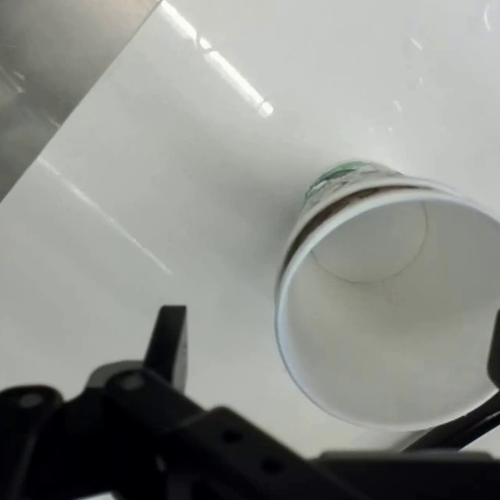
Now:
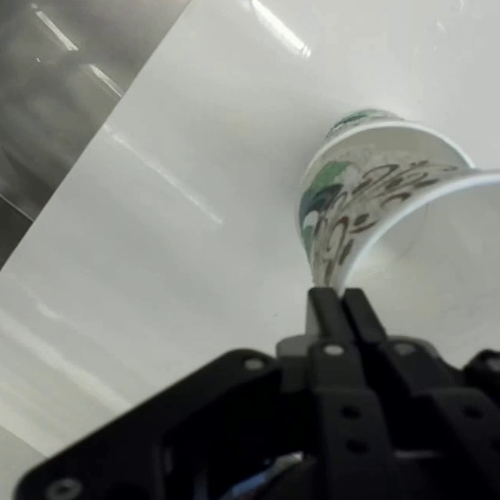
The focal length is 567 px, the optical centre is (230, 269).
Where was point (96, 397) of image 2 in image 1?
out of view
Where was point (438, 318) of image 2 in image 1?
hidden
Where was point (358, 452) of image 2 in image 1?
on the gripper
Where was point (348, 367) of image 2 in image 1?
on the gripper
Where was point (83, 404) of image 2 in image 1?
out of view
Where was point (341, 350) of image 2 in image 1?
on the gripper
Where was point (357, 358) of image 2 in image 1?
on the gripper
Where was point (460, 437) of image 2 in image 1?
on the gripper
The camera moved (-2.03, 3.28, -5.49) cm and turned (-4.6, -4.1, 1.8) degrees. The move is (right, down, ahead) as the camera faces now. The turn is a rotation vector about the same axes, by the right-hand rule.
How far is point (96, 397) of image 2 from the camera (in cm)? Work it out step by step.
Same point in image 1: out of view, so can't triangulate
Depth ≈ 50.0 cm
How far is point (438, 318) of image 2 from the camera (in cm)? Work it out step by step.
Same point in image 1: hidden, so can't triangulate
Depth ≈ 24.7 cm
